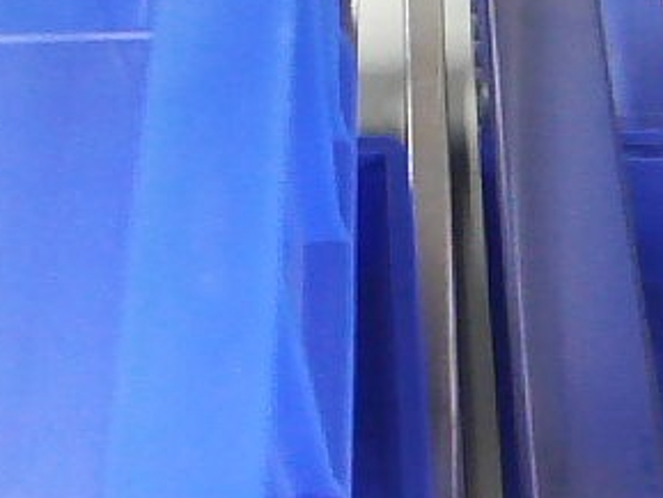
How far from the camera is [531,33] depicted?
15.04 inches

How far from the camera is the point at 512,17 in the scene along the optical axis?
38.6cm

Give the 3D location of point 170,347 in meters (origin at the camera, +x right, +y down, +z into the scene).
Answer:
(-0.016, 0.010, 0.114)

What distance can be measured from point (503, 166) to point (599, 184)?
2.9cm

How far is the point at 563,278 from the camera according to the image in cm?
33.4

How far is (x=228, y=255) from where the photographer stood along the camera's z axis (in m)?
0.118

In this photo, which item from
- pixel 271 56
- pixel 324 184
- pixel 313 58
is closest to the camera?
pixel 271 56

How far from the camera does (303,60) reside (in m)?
0.156

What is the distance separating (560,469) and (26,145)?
0.166 meters

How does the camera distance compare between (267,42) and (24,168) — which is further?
(24,168)

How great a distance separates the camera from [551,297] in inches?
13.06

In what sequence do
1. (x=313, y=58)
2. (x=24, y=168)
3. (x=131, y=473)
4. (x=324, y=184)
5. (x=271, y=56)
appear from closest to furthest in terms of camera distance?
1. (x=131, y=473)
2. (x=271, y=56)
3. (x=313, y=58)
4. (x=324, y=184)
5. (x=24, y=168)

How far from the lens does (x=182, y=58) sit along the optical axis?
135 mm

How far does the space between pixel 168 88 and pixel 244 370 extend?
0.037 metres

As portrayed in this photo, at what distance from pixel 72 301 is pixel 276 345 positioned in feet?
0.619

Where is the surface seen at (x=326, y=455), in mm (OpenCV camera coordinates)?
(-1, 46, 252)

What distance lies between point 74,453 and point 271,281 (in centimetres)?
18.0

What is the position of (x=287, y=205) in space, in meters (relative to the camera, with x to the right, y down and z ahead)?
(-0.005, -0.005, 0.135)

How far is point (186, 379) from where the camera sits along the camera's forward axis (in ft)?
0.372

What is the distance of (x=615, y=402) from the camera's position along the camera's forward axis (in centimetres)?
31.0

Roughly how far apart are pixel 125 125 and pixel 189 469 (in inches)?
8.51

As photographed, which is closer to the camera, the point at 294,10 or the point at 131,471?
the point at 131,471

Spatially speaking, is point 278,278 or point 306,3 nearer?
point 278,278
